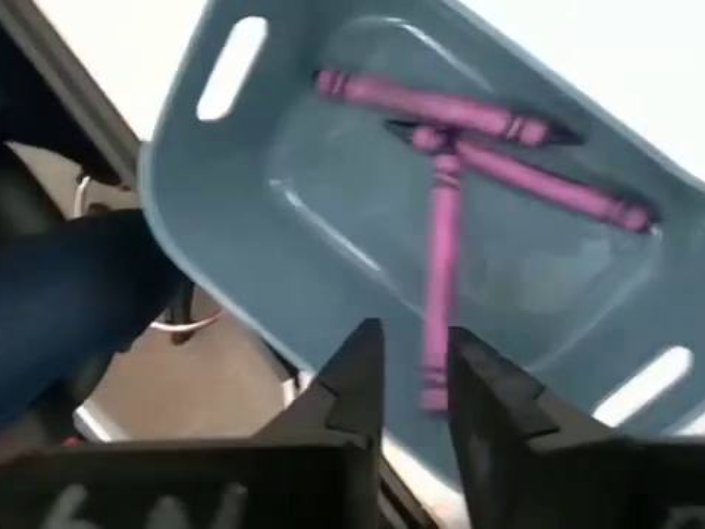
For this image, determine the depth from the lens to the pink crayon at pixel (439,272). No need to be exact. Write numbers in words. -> one hundred fifty-six millimetres
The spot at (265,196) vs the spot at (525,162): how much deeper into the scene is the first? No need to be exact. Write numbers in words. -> twenty-nine millimetres
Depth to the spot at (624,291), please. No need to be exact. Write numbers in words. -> one hundred forty-nine millimetres
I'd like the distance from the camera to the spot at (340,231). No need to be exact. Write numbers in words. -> one hundred seventy-seven millimetres
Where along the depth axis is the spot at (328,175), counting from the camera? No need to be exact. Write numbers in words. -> one hundred seventy-eight millimetres
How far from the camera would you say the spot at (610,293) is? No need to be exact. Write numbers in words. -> one hundred fifty-one millimetres
